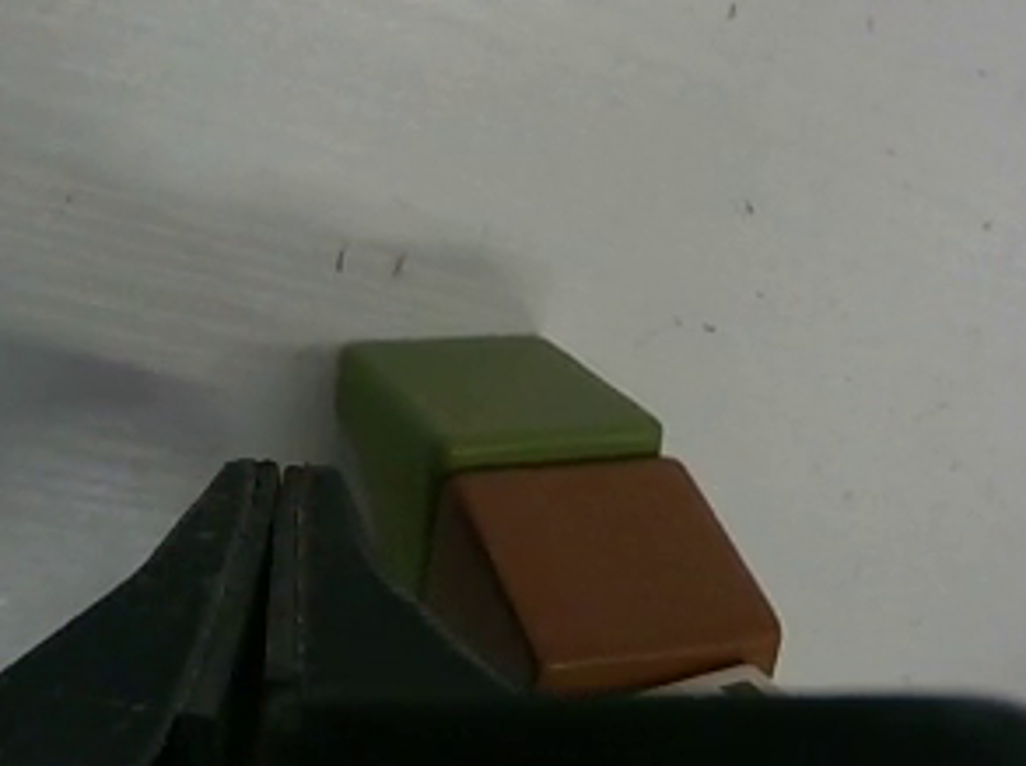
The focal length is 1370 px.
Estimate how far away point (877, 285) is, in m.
0.204
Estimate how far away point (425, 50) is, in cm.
16.4
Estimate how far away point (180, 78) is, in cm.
15.4
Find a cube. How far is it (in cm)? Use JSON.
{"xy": [621, 582], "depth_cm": 14.0}
